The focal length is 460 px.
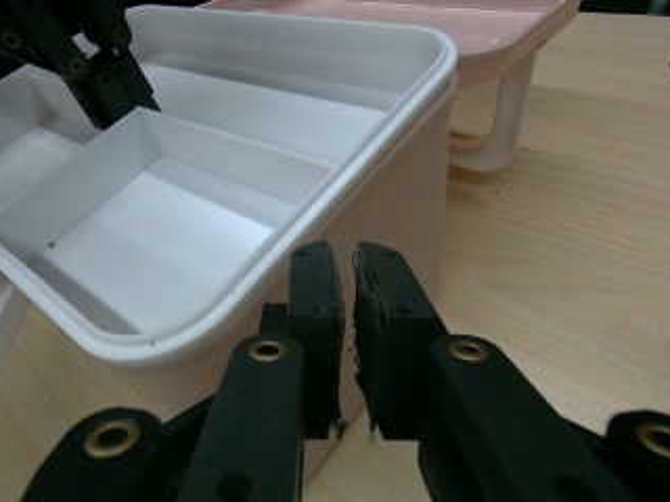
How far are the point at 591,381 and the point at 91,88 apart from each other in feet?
0.811

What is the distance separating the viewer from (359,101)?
204mm

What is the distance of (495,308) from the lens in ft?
0.804

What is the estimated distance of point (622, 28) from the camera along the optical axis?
1.403 ft

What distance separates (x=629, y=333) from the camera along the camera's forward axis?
0.225m

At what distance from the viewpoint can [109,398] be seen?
0.241m

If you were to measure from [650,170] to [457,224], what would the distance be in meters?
0.126

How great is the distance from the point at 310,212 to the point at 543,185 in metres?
0.246

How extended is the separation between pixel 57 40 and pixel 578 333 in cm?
25.7

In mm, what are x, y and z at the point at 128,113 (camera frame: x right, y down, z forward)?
(-89, -59, 190)

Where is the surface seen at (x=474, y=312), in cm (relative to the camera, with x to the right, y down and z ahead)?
(7.3, 3.3, 24.5)

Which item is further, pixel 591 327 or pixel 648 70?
pixel 648 70

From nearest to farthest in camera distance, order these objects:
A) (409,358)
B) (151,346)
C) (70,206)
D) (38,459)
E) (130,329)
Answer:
(409,358) < (151,346) < (130,329) < (70,206) < (38,459)

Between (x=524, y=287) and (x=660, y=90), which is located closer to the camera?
(x=524, y=287)

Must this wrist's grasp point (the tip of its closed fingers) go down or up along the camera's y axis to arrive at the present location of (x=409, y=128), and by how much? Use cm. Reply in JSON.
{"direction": "up", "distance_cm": 4.5}

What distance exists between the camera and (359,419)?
214mm

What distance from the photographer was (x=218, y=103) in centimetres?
22.7

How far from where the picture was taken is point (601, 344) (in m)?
0.223

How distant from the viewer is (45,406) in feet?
0.792

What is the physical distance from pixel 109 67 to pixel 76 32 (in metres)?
0.017

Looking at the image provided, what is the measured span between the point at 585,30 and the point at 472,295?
334 millimetres

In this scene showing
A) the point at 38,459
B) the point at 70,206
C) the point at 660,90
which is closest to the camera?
the point at 70,206

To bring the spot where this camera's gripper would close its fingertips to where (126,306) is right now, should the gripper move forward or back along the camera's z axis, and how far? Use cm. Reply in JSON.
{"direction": "forward", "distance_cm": 3.2}

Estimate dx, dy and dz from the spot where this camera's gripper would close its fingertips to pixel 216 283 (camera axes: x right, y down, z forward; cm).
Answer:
(-4.0, 0.4, 3.6)

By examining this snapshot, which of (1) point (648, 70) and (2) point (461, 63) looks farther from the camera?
(1) point (648, 70)

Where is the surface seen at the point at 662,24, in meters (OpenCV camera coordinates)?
(0.289, -0.201, 0.422)

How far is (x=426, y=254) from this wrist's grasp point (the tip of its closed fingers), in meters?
0.104
